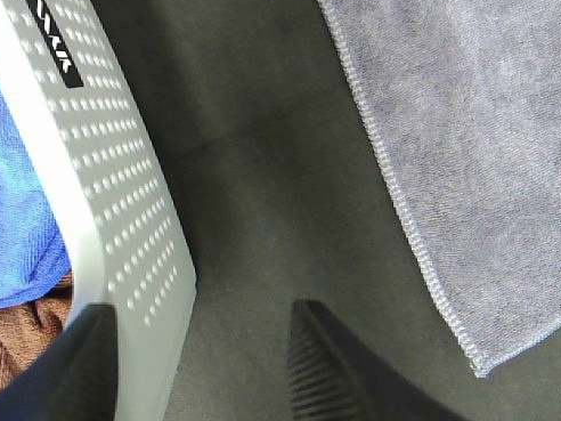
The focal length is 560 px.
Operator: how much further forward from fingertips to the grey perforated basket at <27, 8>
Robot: 91 millimetres
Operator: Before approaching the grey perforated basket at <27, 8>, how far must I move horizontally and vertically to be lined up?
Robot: 54 millimetres left / 64 millimetres up
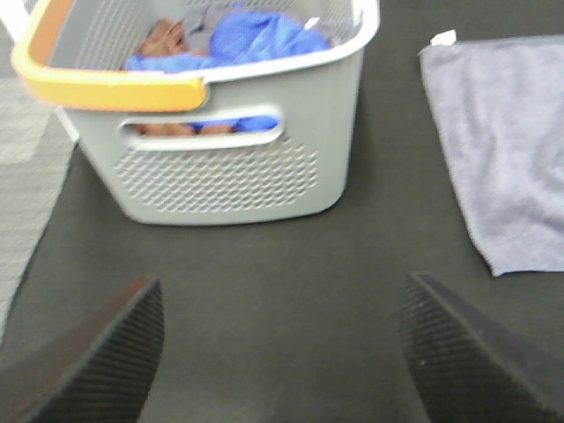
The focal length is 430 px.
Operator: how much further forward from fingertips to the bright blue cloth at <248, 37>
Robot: 430 millimetres
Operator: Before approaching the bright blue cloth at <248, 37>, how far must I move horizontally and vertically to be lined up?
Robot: 31 millimetres left / 61 millimetres up
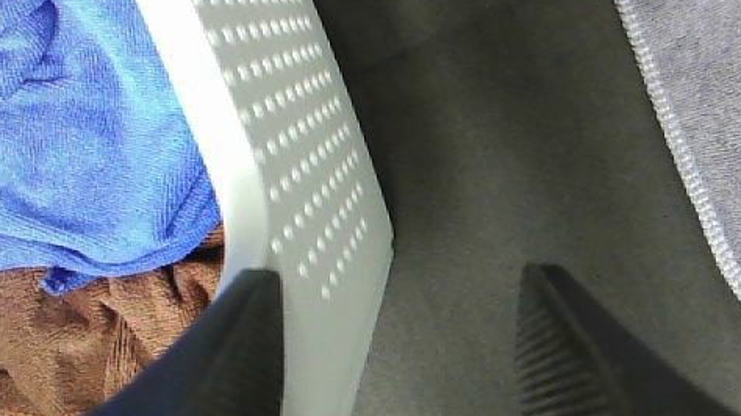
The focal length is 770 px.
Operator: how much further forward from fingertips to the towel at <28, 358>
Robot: 126 millimetres
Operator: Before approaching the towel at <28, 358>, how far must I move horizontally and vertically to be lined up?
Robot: 127 millimetres left / 102 millimetres down
